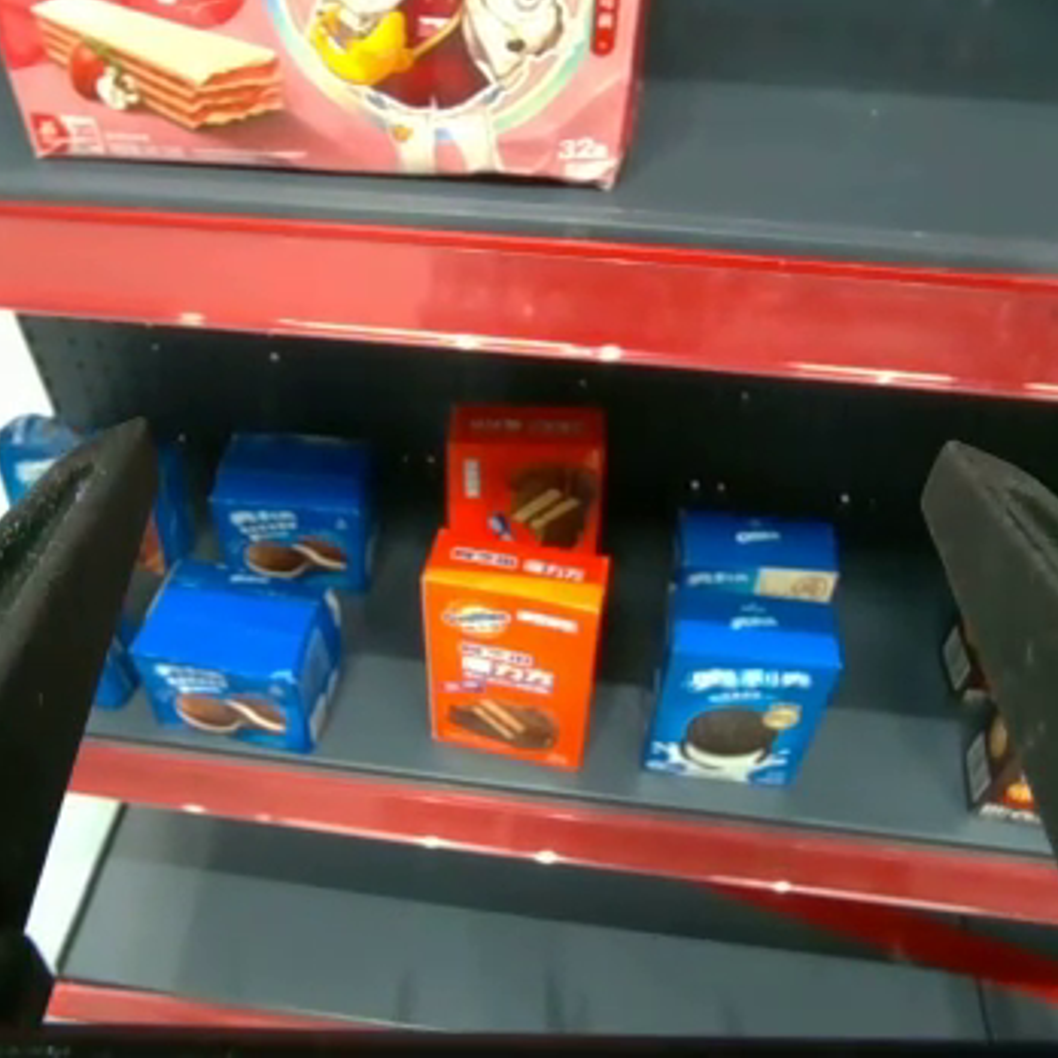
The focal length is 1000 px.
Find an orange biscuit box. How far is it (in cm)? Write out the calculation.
Position in the image: (518, 627)
Opposite edges: (427, 638), (595, 661)
Size in pixels = sqrt((595 - 427)^2 + (661 - 638)^2) = 170 px
Actual size: about 10.2 cm
Depth = focal length * actual size / size in pixels = 1000 * 10.2 / 170 = 60.0 cm
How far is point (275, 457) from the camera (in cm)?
73.5
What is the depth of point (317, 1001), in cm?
96.9
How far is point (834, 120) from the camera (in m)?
0.407
